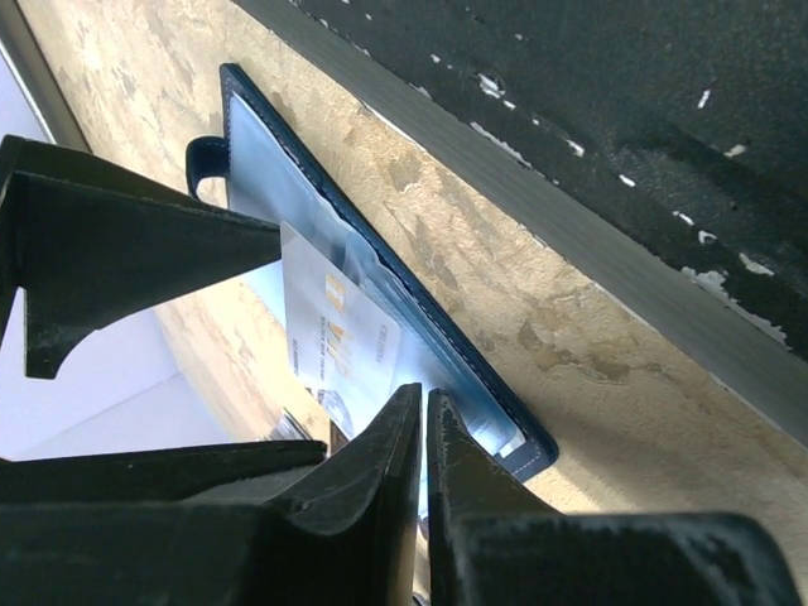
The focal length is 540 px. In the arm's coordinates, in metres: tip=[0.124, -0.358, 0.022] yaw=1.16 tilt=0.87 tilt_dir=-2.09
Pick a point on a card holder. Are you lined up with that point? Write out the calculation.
Card holder: pixel (415, 297)
Spot straight below the gripper: (465, 369)
Gap right in the picture ≈ -0.014 m
Gap up in the picture ≈ 0.022 m
Picture right, in the arm's axes = (cos(yaw), sin(yaw)) = (cos(1.16), sin(1.16)) = (0.399, 0.917)
Picture up, in the arm's axes = (-sin(yaw), cos(yaw)) = (-0.917, 0.399)
Move = gap right × picture right + gap up × picture up = -0.014 × (0.399, 0.917) + 0.022 × (-0.917, 0.399) = (-0.026, -0.004) m
New position = tip + move = (0.124, -0.358) + (-0.026, -0.004) = (0.098, -0.362) m
Length of the move = √((-0.026)² + (-0.004)²) = 0.026 m
Lined up (within 0.02 m)? 0.026 ≥ 0.02, so no
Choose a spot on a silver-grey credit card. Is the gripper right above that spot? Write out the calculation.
Silver-grey credit card: pixel (340, 331)
Spot straight below the gripper: (465, 369)
Gap right in the picture ≈ -0.046 m
Gap up in the picture ≈ -0.011 m (measured in the arm's xy plane; from this camera angle, the point appears above the landing spot)
Picture right, in the arm's axes = (cos(yaw), sin(yaw)) = (cos(1.16), sin(1.16)) = (0.399, 0.917)
Picture up, in the arm's axes = (-sin(yaw), cos(yaw)) = (-0.917, 0.399)
Move = gap right × picture right + gap up × picture up = -0.046 × (0.399, 0.917) + (-0.011) × (-0.917, 0.399) = (-0.008, -0.047) m
New position = tip + move = (0.124, -0.358) + (-0.008, -0.047) = (0.116, -0.405) m
Length of the move = √((-0.008)² + (-0.047)²) = 0.048 m
Lined up (within 0.02 m)? 0.048 ≥ 0.02, so no
